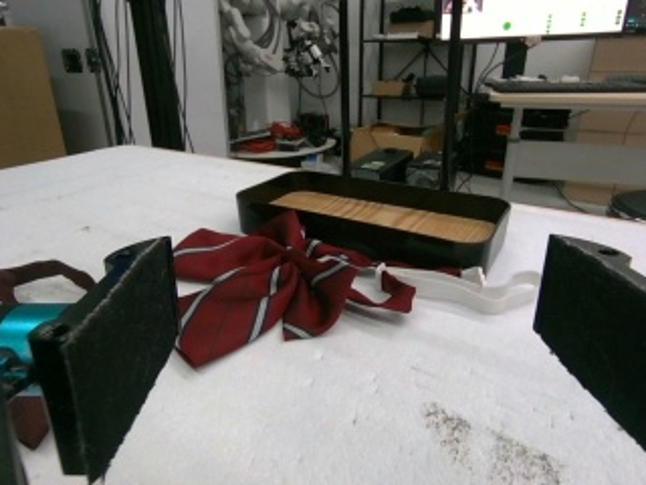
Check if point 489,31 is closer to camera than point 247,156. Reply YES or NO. YES
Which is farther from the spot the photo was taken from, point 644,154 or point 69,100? point 69,100
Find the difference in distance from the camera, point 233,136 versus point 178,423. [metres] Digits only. 2.87
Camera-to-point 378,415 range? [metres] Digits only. 0.17
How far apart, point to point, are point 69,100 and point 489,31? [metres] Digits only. 1.95
